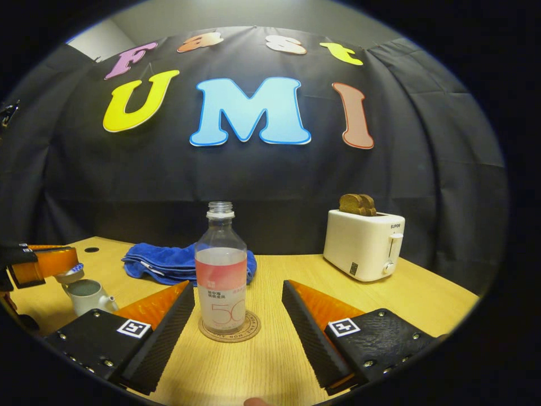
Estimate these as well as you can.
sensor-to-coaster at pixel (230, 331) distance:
168 millimetres
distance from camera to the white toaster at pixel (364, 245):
329 millimetres
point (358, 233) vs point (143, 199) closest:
point (358, 233)
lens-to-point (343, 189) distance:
535 millimetres
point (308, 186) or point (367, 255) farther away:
point (308, 186)
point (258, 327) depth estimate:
191 millimetres
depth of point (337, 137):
534 millimetres
